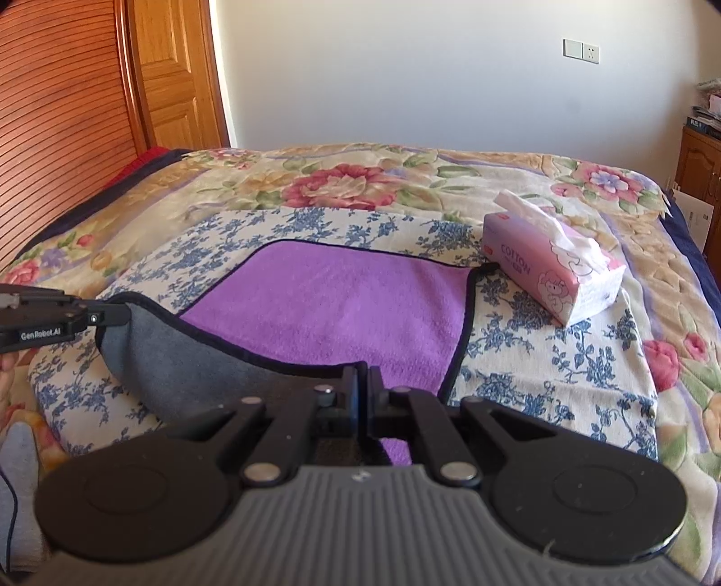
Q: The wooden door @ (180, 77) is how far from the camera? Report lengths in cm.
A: 134.4 centimeters
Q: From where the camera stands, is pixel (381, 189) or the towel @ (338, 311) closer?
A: the towel @ (338, 311)
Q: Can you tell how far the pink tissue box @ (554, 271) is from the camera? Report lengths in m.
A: 0.279 meters
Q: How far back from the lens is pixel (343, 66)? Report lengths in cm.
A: 139.4 centimeters
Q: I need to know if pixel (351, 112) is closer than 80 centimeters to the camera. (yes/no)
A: no
